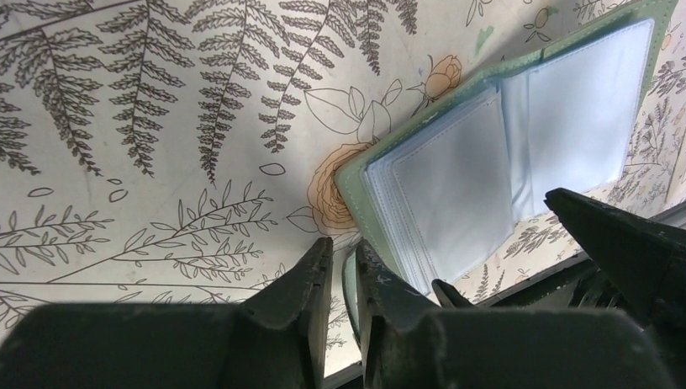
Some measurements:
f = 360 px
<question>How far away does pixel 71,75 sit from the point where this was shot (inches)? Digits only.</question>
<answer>3.4</answer>
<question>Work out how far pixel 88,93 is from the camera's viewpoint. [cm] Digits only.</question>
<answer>8.9</answer>
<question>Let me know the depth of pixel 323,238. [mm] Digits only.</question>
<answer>142</answer>
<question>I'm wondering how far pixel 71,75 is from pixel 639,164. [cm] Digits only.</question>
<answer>36.6</answer>
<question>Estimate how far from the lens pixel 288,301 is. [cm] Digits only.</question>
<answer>8.1</answer>
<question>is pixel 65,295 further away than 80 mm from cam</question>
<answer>Yes</answer>
